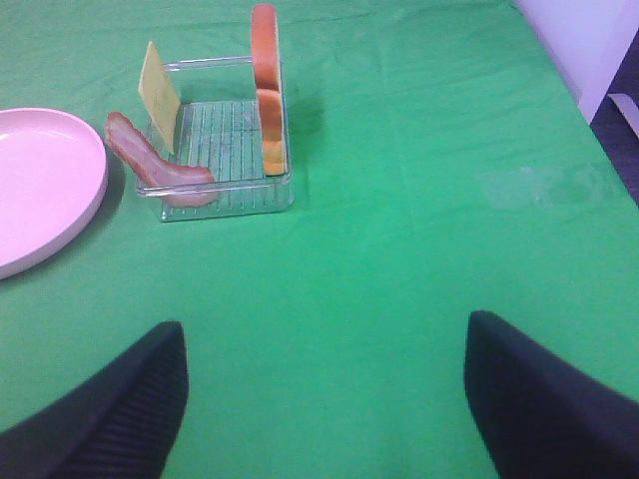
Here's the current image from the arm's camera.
[request] what side of the green cloth at (457,187) is the gripper on, horizontally speaking, in this image?
[reply] left
[request] For the bacon strip at (125,140), the stationary target, which direction must the green cloth at (457,187) be moved horizontally in the image?
[reply] left
